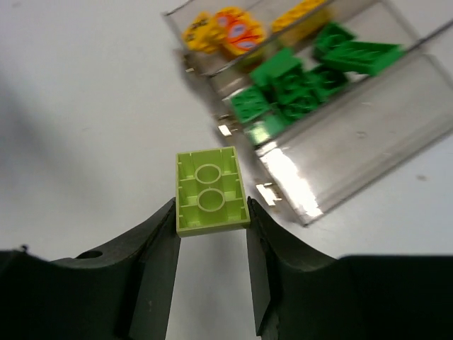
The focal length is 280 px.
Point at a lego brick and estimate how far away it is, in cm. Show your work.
Position in the image: (365, 58)
Edges: (325, 55), (395, 60)
Size in the image = sqrt((395 - 325)^2 + (60 - 55)^2) = 70 px
True size ≈ 6.6 cm
Depth = focal length * true size / size in the image = 280 * 6.6 / 70 = 26.4 cm
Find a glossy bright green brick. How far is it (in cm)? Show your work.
Position in the image: (211, 200)
Edges: (176, 195), (243, 187)
Size in the image = sqrt((243 - 176)^2 + (195 - 187)^2) = 67 px
True size ≈ 3.2 cm
Depth = focal length * true size / size in the image = 280 * 3.2 / 67 = 13.4 cm
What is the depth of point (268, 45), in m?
0.26
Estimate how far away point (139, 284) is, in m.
0.07
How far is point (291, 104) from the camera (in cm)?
27.9
